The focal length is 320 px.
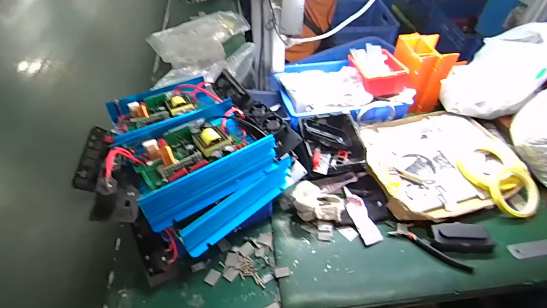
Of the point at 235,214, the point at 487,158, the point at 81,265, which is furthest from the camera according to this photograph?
the point at 487,158

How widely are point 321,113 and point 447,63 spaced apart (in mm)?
294

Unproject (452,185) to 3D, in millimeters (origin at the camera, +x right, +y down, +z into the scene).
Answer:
(349, 61, 622)

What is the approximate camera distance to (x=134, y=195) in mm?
462

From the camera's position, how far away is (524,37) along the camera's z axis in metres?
0.746

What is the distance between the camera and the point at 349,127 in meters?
0.697

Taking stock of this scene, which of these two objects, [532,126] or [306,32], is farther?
[306,32]

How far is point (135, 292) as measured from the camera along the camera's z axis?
521 mm

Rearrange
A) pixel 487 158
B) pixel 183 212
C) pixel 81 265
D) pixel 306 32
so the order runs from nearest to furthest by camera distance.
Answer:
pixel 183 212 < pixel 81 265 < pixel 487 158 < pixel 306 32

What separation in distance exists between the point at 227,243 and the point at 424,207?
0.369 meters

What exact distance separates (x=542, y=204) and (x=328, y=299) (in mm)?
449

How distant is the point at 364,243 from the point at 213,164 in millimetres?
304

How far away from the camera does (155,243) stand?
0.502 meters

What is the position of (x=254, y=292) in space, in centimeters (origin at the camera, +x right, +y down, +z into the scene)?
(-3.2, 22.5, 52.0)

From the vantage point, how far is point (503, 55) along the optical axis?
68.9 centimetres

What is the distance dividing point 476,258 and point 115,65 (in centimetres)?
221.3

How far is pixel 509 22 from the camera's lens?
1389mm

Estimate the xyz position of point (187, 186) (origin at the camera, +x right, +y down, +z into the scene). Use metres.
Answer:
(-0.124, 0.047, 0.462)

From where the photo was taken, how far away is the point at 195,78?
740mm

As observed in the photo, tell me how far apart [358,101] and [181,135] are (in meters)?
0.401

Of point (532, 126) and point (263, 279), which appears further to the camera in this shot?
point (532, 126)

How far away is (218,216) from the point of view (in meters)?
0.501

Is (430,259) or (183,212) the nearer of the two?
(183,212)
